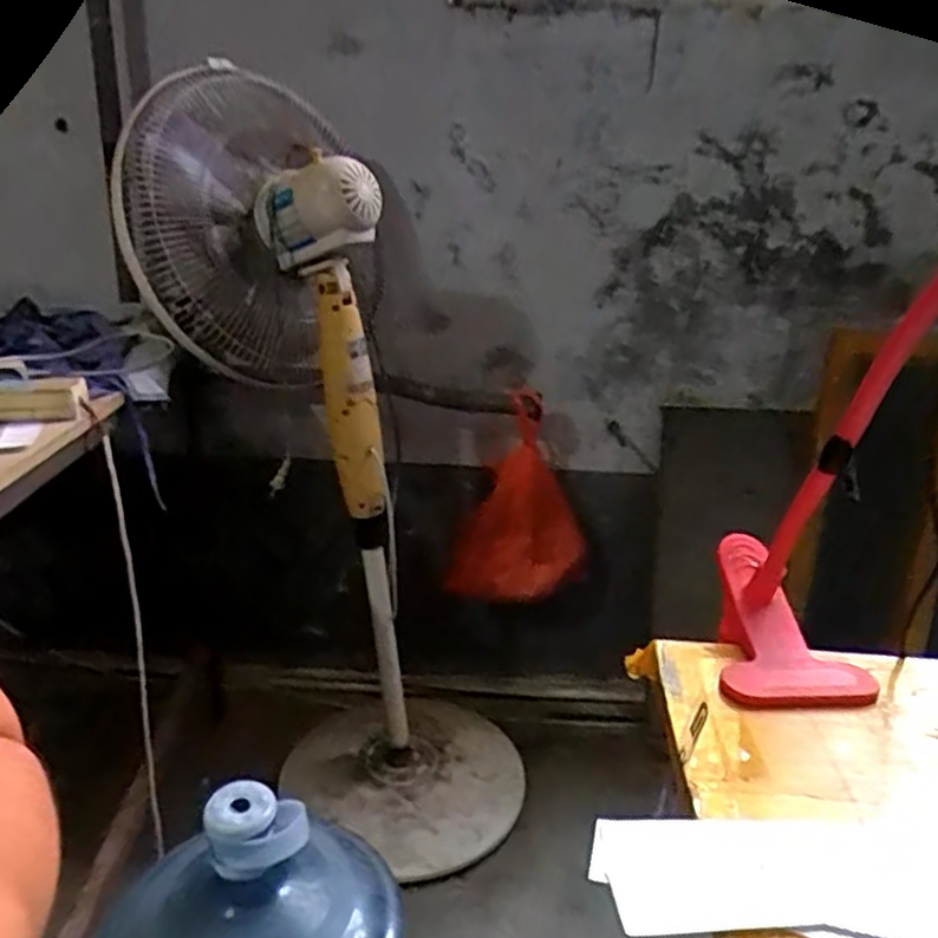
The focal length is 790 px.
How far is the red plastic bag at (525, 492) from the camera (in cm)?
139.7
